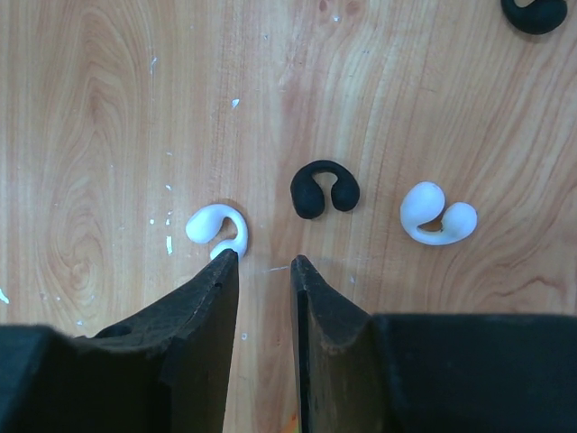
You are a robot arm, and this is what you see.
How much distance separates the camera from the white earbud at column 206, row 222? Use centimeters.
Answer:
Maybe 16.0 cm.
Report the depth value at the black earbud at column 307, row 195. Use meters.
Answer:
Estimated at 0.150 m.
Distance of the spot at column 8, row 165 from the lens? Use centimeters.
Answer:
Roughly 18.1 cm.
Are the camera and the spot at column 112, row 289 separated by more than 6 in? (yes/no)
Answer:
Yes
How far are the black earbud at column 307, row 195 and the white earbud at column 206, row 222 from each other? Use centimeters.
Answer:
Roughly 4.4 cm in a straight line.
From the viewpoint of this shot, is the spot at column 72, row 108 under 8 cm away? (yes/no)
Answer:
No
